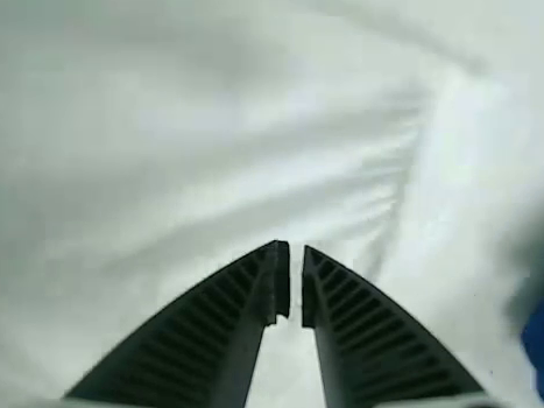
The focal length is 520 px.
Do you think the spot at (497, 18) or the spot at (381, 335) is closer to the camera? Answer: the spot at (381, 335)
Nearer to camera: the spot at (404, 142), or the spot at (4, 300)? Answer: the spot at (404, 142)
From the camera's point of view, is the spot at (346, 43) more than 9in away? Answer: no
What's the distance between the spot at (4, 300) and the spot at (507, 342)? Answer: 7.7in
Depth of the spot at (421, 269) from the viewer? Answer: 7.7in
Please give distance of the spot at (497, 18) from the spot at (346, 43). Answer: 2.0in
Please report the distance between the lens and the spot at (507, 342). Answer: 8.0in
